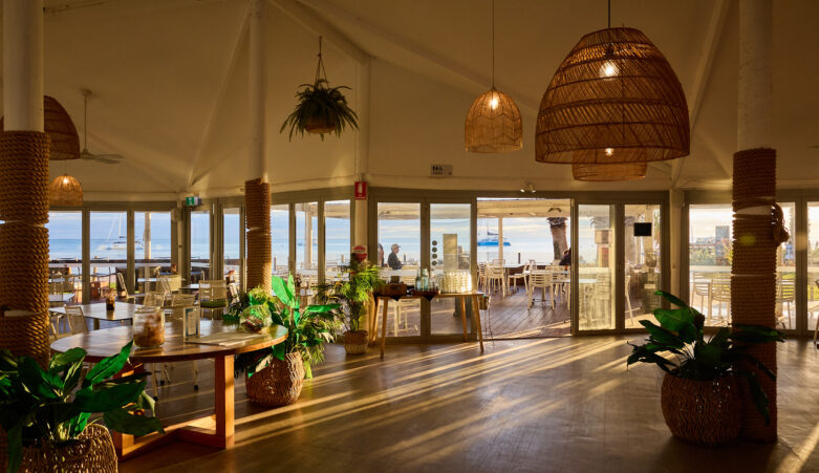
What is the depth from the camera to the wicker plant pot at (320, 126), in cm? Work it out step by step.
Opposite edges: (305, 125), (335, 125)
True size across the line of sight ≈ 33.2 cm
Size in the image = 335 − 305 = 30 px
Focal length ≈ 570 px
Depth = focal length × true size ÷ size in the image = 570 × 33.2 ÷ 30 = 630.8 cm
